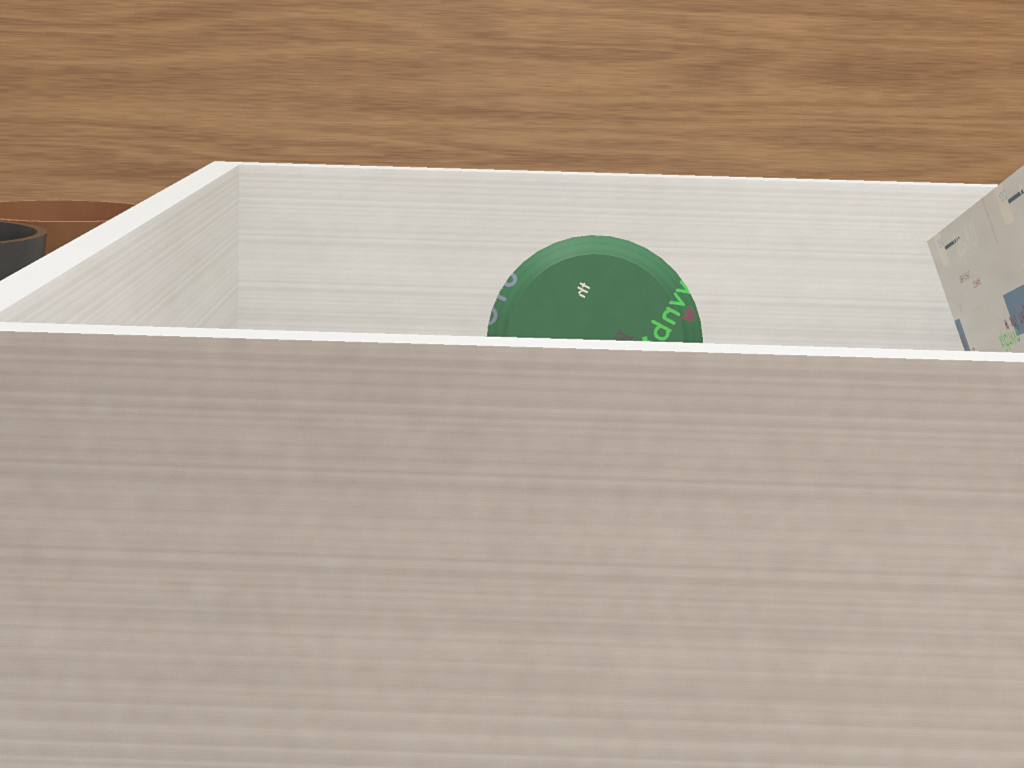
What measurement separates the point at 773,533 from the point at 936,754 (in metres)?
0.056

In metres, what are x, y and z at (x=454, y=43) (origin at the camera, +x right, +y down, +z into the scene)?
(-0.030, -0.180, 1.167)

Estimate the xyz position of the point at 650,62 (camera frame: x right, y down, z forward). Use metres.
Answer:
(0.074, -0.172, 1.180)

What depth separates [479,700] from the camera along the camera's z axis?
17.33 inches

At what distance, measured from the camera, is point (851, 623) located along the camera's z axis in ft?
1.432

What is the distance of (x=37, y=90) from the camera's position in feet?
3.768

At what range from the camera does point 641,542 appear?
1.424 ft

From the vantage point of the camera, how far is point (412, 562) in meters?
0.435

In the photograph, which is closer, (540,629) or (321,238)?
(540,629)

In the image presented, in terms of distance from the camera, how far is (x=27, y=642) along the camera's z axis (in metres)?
0.439

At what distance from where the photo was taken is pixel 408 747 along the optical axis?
0.442 meters

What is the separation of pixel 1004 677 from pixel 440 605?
113 millimetres

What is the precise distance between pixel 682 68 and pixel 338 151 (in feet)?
0.622

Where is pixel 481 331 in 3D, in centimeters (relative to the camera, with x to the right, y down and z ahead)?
(-1.1, -2.0, 82.1)

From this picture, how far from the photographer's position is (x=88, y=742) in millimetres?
443

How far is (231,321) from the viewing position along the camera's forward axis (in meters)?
0.803

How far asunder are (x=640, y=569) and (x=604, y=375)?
4.0 cm

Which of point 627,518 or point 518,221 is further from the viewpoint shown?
point 518,221

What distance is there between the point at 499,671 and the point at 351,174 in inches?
15.73

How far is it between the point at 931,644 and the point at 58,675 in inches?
6.84
